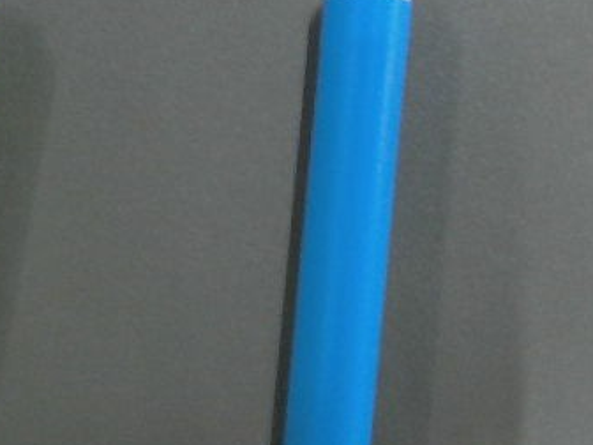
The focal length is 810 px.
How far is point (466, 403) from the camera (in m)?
0.154
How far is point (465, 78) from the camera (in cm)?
15.6
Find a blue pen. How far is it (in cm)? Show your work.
Pixel: (367, 11)
Edge pixels: (300, 255), (386, 263)
Size in pixels = √((386 − 300)² + (263 − 255)²) = 86 px
True size ≈ 1.5 cm
Depth = focal length × true size / size in pixels = 810 × 1.5 / 86 = 14.1 cm
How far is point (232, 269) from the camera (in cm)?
15.2
